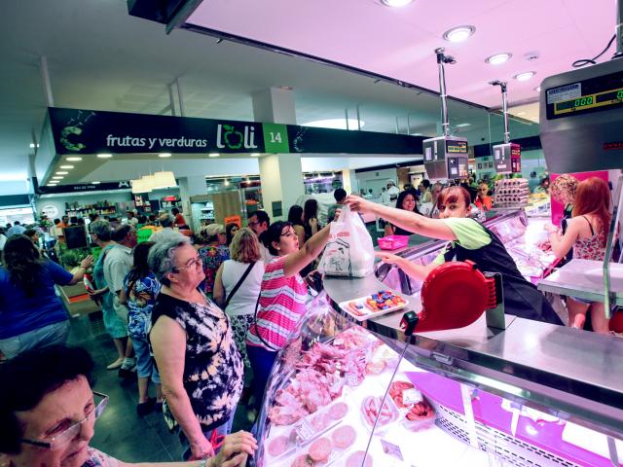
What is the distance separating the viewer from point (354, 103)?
330 inches

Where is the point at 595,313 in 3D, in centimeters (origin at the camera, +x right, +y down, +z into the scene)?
(209, 59, 245)

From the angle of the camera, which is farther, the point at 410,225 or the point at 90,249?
the point at 90,249

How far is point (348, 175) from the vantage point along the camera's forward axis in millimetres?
18656

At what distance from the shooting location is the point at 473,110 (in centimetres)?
1072

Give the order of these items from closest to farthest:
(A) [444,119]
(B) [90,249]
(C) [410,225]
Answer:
(C) [410,225], (A) [444,119], (B) [90,249]

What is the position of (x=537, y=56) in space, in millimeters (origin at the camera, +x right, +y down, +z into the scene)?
(2579, -2013, 3789)

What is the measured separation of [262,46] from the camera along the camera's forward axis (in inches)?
105

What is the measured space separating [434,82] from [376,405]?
4216 mm

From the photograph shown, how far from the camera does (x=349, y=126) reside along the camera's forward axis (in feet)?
35.3

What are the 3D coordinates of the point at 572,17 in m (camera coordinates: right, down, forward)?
(2.23, -1.85, 2.84)

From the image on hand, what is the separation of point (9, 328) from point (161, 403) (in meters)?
1.59

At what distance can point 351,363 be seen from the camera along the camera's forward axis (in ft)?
6.09

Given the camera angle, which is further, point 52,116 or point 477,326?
point 52,116

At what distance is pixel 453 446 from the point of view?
4.35ft

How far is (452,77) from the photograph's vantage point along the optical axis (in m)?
4.37

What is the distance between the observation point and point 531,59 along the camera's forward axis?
152 inches

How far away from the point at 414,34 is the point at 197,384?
316cm

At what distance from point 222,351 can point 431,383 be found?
118 cm

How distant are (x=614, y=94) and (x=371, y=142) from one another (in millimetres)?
8397

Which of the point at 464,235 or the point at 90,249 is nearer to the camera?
the point at 464,235

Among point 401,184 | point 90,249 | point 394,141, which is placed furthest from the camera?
point 401,184

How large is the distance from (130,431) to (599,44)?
20.6 ft
